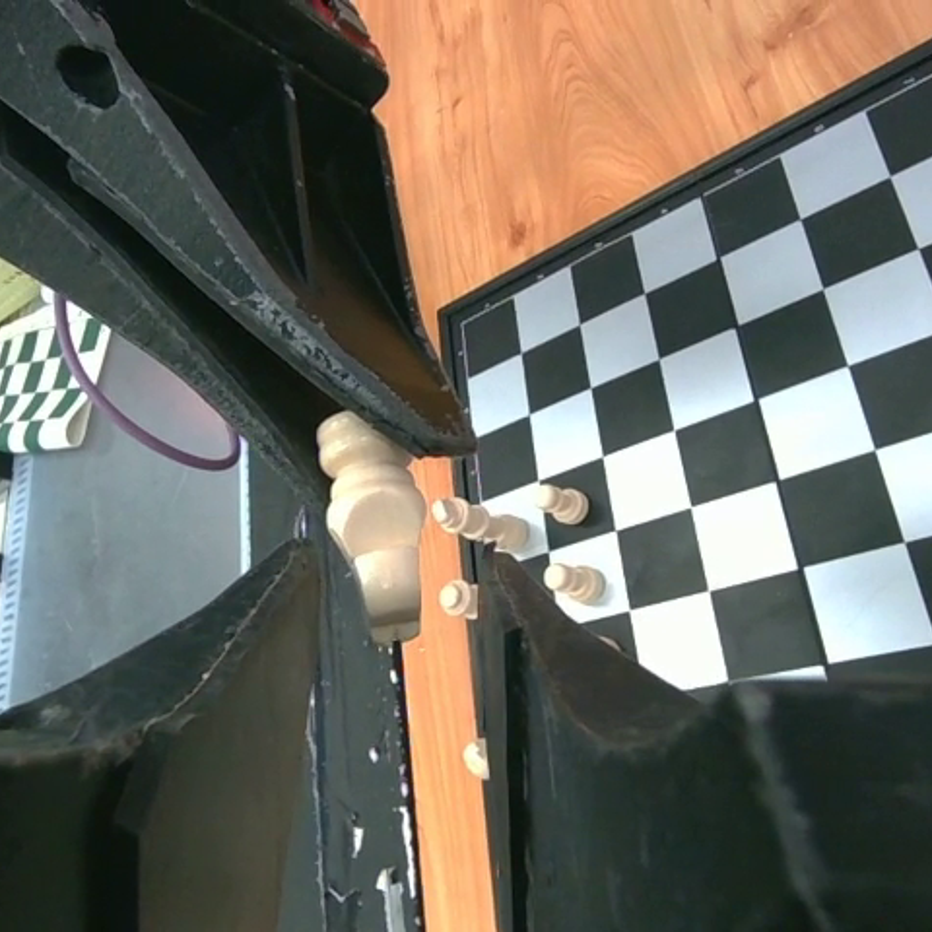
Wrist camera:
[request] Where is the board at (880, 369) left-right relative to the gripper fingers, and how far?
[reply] I'd say 17.4 centimeters right.
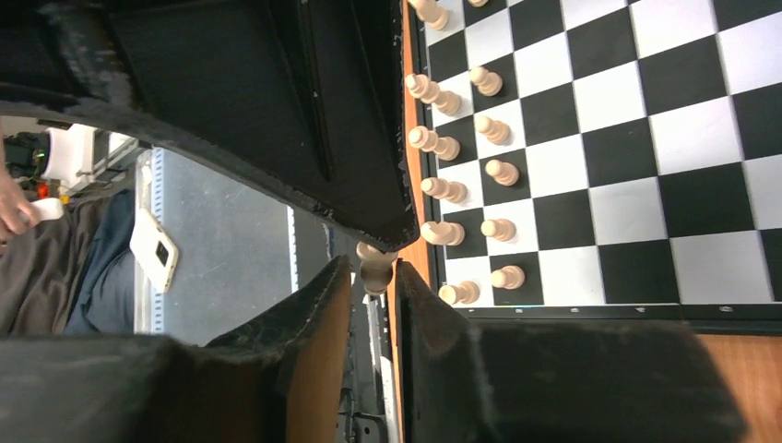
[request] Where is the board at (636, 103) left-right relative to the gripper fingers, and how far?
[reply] I'd say 15.3 centimeters right.
